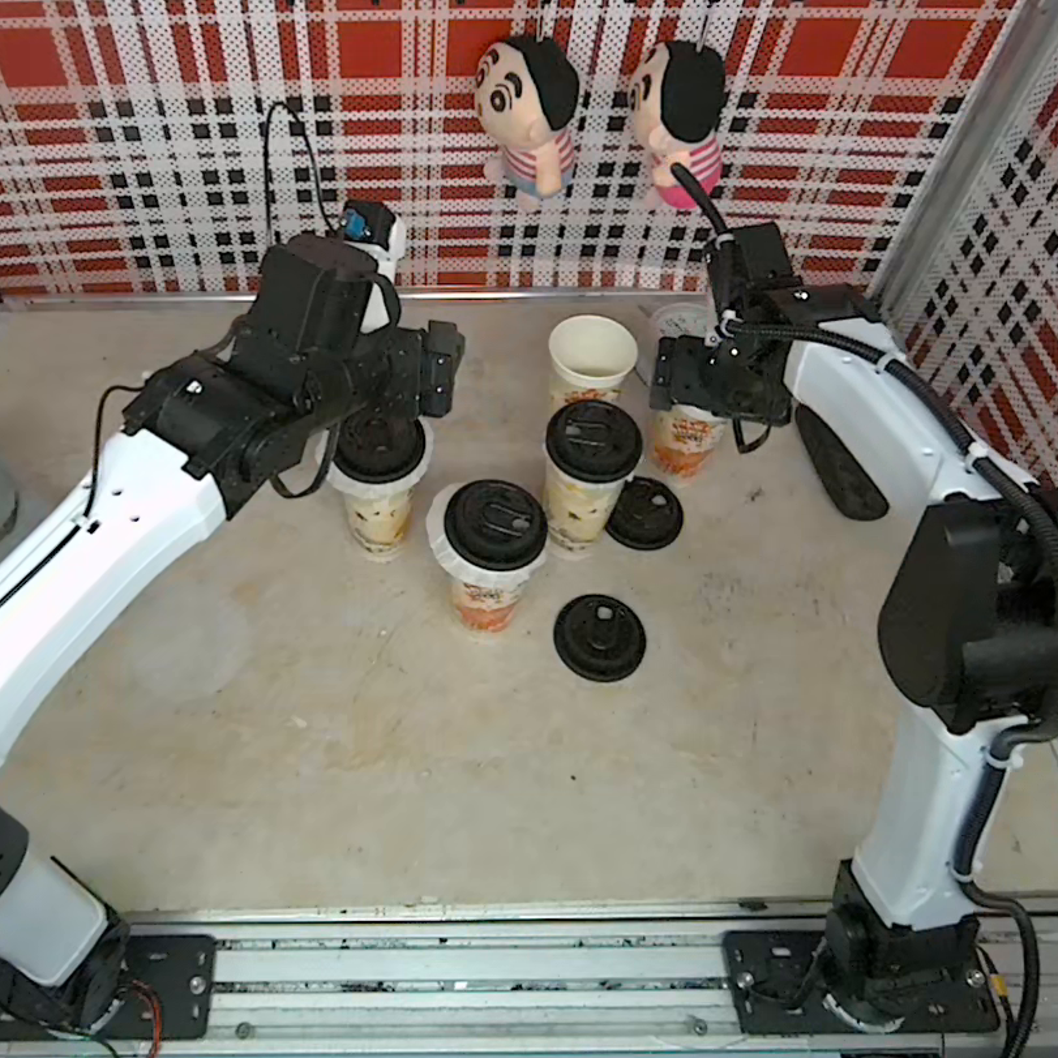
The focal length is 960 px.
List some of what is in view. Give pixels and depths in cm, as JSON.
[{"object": "black lid", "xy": [493, 522], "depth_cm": 81.1}, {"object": "black cup lid", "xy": [382, 444], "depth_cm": 86.3}, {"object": "black lid front", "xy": [600, 638], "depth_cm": 92.6}, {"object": "translucent paper", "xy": [449, 555], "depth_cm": 80.9}, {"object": "back left paper cup", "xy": [587, 352], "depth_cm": 97.7}, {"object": "plush doll blue striped", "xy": [525, 107], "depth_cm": 93.3}]
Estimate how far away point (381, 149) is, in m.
1.122
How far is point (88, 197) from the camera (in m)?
1.160
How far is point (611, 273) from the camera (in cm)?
128.3
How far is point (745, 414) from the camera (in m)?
0.856
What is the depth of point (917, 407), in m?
0.593
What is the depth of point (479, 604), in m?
0.862
